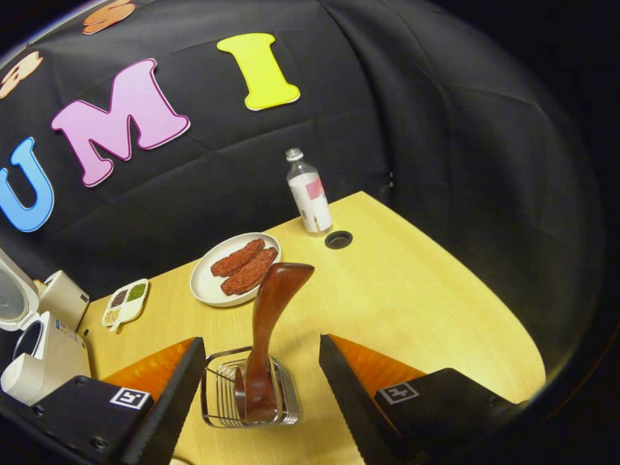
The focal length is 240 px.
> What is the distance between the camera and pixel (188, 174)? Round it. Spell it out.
fifty-three centimetres
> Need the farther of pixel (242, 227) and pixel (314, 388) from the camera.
pixel (242, 227)
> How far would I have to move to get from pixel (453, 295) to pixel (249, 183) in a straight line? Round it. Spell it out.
fifty-six centimetres
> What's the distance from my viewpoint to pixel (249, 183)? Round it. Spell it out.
sixty centimetres
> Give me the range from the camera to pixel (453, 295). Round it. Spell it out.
twenty-seven centimetres
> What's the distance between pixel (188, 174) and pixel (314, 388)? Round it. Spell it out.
fifty-nine centimetres
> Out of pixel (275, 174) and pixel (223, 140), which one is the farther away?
pixel (275, 174)
